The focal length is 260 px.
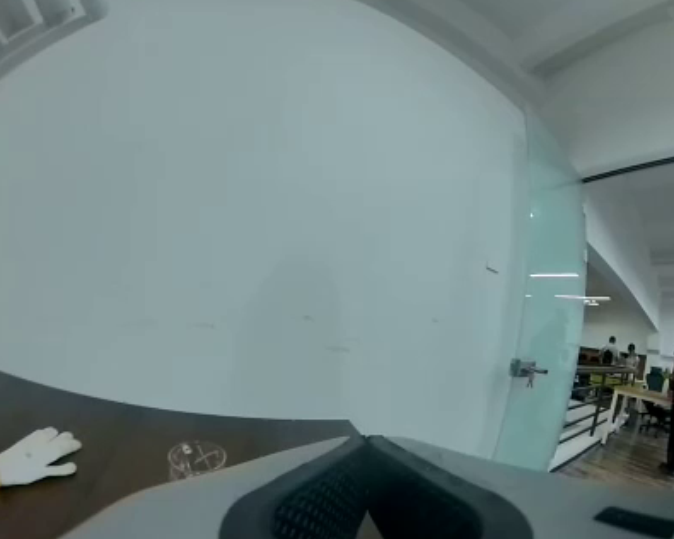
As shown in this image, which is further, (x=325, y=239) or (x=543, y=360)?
(x=543, y=360)

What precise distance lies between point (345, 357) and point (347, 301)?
188mm

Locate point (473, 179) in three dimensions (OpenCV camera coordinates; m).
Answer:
(0.635, -0.447, 1.130)

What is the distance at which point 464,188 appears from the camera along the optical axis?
109.7cm

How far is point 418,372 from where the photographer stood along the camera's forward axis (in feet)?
3.001

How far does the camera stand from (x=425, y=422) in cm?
90.6

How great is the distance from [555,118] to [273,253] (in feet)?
9.324

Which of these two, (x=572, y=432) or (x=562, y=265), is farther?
(x=572, y=432)

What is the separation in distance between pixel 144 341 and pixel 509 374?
4.406ft

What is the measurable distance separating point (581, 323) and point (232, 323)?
210.0 cm

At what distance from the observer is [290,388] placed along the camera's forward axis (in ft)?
2.434

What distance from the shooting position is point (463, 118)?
1158mm

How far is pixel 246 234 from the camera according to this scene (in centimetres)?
75.2

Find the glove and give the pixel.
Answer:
(31, 457)

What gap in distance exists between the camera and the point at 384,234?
0.916m

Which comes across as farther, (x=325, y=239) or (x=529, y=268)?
(x=529, y=268)

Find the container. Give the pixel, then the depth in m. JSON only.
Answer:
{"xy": [197, 461], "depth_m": 0.404}

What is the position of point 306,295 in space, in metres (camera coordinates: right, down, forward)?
(-0.095, 0.080, 0.793)

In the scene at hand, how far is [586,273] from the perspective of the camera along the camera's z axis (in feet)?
4.651
